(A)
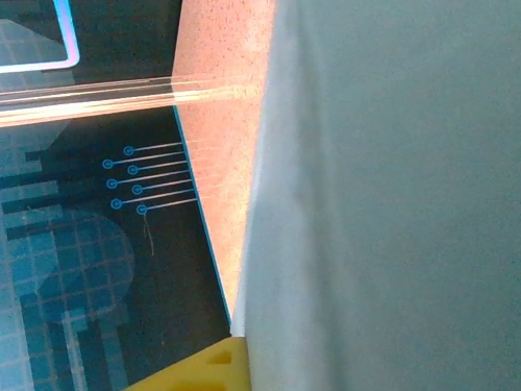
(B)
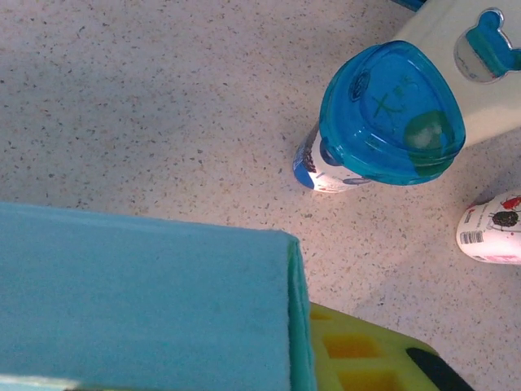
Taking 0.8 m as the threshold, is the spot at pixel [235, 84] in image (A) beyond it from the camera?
No
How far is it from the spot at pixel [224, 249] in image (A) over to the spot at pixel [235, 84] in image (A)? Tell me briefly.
About 0.251 m apart.
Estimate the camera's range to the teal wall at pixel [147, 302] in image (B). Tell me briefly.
Close to 0.060 m.
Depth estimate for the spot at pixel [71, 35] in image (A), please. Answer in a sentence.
That's 0.584 m.
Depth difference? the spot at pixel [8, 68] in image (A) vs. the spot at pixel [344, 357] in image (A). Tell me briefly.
Just about 0.535 m.
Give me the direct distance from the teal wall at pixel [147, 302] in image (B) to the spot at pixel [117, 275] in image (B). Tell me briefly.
About 0.009 m.
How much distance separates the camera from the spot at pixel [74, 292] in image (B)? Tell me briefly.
0.060 m, roughly.
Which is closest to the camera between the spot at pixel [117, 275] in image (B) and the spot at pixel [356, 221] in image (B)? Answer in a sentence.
It looks like the spot at pixel [117, 275] in image (B) is nearer.
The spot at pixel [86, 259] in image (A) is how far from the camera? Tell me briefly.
Around 0.644 m.
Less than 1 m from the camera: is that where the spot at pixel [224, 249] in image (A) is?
Yes
